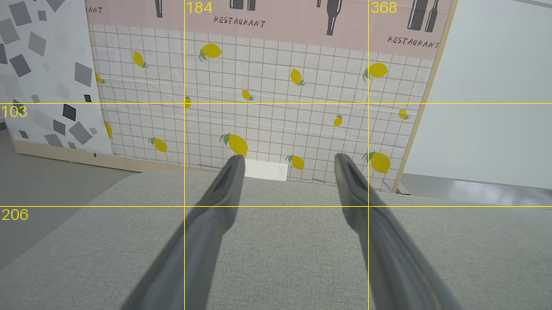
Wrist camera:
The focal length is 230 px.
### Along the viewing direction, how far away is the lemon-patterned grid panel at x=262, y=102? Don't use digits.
eighty-six centimetres

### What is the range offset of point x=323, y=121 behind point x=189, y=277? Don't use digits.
eighty-one centimetres

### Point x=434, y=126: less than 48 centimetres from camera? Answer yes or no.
no

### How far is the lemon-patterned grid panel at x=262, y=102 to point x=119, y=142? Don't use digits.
sixty-eight centimetres

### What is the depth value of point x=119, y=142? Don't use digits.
one hundred centimetres

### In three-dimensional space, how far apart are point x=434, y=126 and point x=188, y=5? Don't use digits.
one hundred eleven centimetres

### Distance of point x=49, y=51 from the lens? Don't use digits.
eighty-four centimetres

